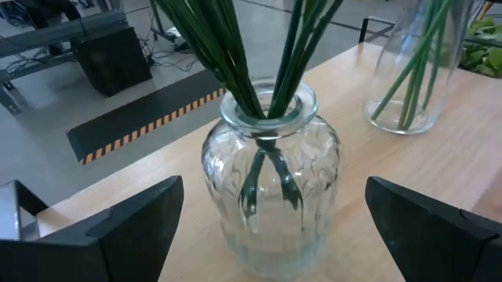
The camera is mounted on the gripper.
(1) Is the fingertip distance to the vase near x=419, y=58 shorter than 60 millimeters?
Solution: No.
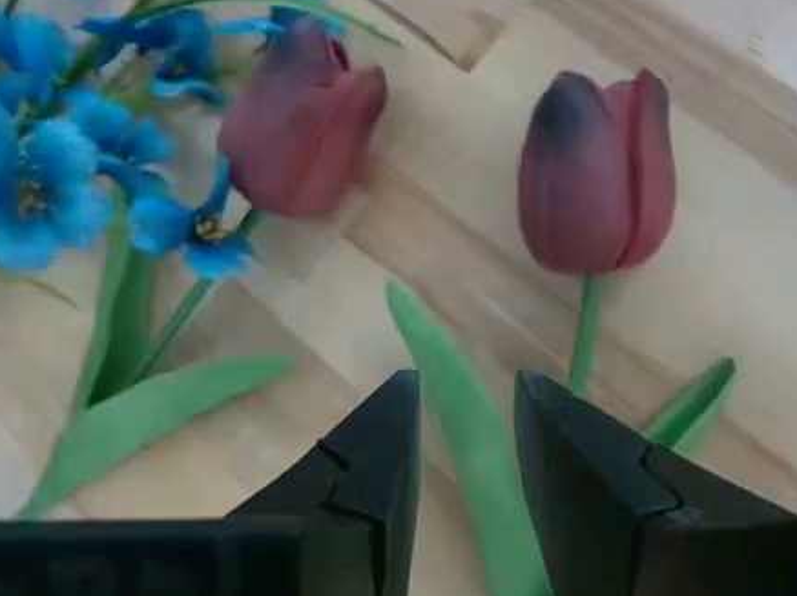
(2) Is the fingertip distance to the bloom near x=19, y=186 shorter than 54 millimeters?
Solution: No.
